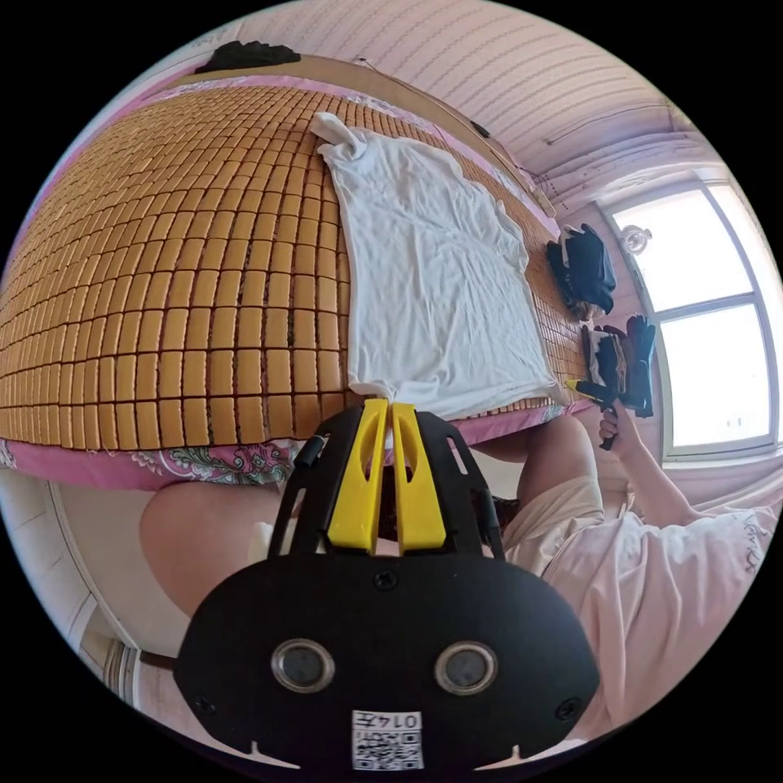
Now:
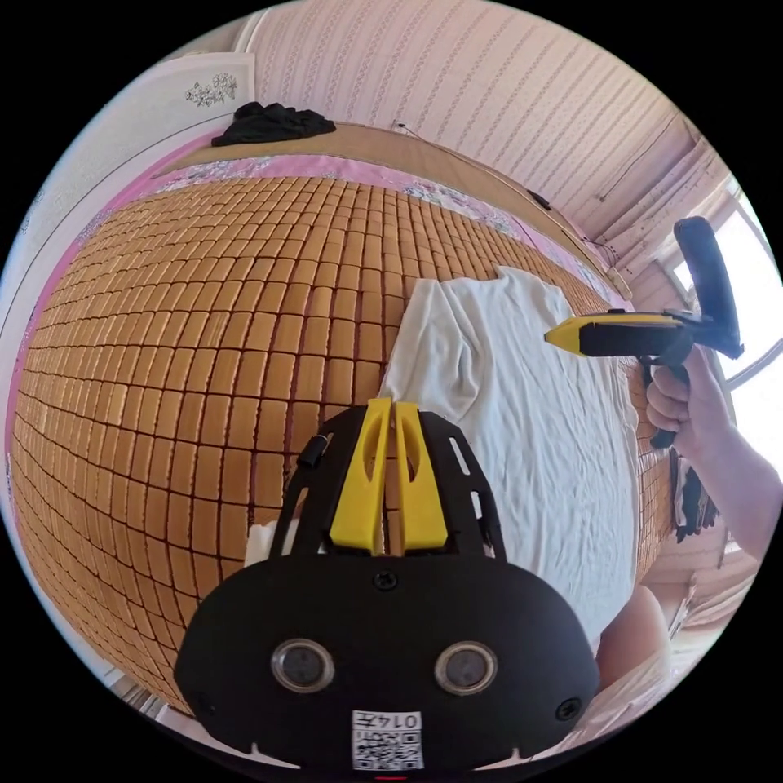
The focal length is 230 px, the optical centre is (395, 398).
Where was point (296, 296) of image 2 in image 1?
[228, 143]
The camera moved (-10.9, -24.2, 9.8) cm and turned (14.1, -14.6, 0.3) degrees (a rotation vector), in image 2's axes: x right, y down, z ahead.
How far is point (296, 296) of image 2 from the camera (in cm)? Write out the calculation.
Same point in image 1: (228, 143)
Lens distortion: too large to triangulate
Estimated depth ~ 20.4 cm
